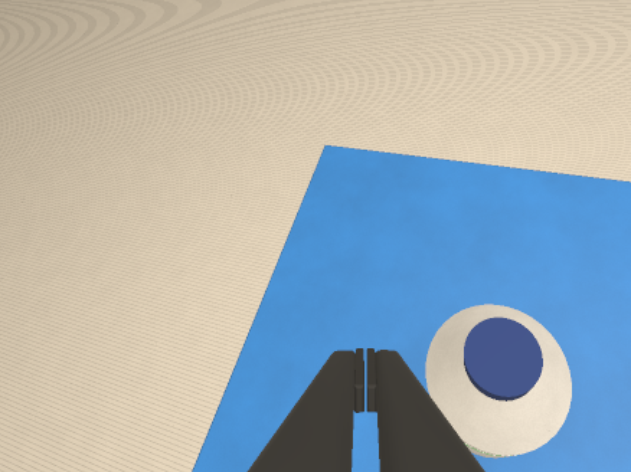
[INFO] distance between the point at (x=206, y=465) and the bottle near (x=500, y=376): 23.3 cm.
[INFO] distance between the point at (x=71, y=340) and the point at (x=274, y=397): 128.5 cm.
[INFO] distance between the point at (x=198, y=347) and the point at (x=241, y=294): 17.6 cm.
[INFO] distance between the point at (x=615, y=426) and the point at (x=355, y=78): 149.6 cm.
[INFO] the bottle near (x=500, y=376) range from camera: 16.7 cm.
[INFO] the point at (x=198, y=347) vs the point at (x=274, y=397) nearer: The point at (x=274, y=397).
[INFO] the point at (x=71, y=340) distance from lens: 140.6 cm.
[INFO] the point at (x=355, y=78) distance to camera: 156.9 cm.
